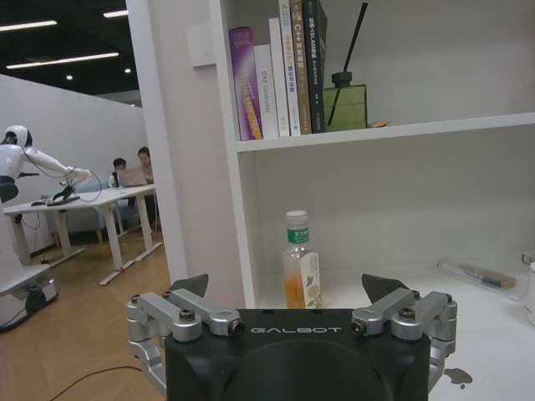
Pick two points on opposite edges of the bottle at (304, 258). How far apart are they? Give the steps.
Real size ≈ 6.8 cm
Opposite edges: (282, 260), (317, 258)
Apparent size = √((317 - 282)² + (260 - 258)²) = 35 px
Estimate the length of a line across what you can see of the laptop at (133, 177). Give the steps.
Real size ≈ 35.5 cm
Opposite edges: (118, 179), (144, 176)
Apparent size = √((144 - 118)² + (179 - 176)²) = 26 px
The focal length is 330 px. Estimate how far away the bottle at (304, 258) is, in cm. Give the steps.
Distance from the camera = focal length · real size / apparent size = 330 · 6.8 / 35 = 64.1 cm
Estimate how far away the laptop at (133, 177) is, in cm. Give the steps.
Distance from the camera = focal length · real size / apparent size = 330 · 35.5 / 26 = 450.6 cm
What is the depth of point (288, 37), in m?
0.586
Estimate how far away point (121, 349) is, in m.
1.945
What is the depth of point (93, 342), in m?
2.038
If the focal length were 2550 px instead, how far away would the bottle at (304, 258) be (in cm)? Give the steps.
Distance from the camera = focal length · real size / apparent size = 2550 · 6.8 / 35 = 495.4 cm
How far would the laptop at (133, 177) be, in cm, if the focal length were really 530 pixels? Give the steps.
Distance from the camera = focal length · real size / apparent size = 530 · 35.5 / 26 = 723.7 cm
